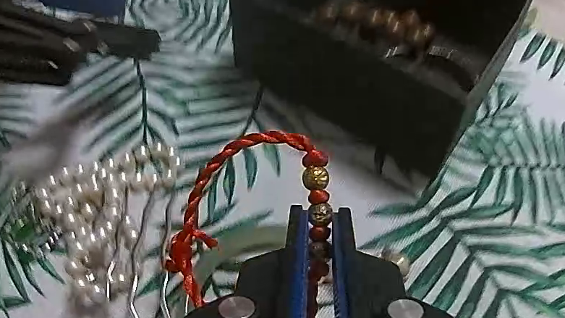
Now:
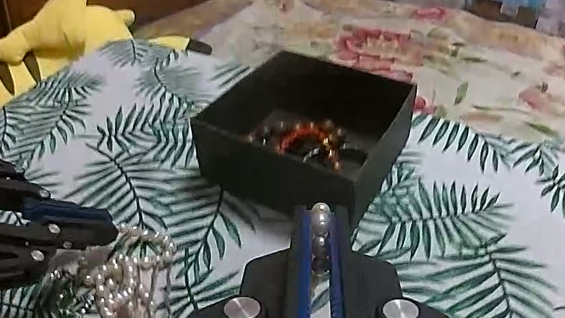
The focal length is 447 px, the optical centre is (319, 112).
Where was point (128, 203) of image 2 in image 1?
[131, 96]
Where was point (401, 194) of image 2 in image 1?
[502, 127]
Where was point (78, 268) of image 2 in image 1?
[45, 189]
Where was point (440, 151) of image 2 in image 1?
[547, 78]
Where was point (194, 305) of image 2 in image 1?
[201, 257]
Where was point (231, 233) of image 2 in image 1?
[268, 152]
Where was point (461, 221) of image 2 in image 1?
out of view
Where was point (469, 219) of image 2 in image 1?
out of view
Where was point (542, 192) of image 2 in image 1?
out of view
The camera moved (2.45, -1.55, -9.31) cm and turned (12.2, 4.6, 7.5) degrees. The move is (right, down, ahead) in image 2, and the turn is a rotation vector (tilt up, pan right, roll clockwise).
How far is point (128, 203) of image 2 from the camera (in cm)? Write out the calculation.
In image 1: (131, 96)
Lens distortion: too large to triangulate
Depth by eye ~ 31.3 cm
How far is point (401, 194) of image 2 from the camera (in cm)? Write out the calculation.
In image 1: (502, 127)
Lens distortion: too large to triangulate
Depth by eye ~ 33.0 cm
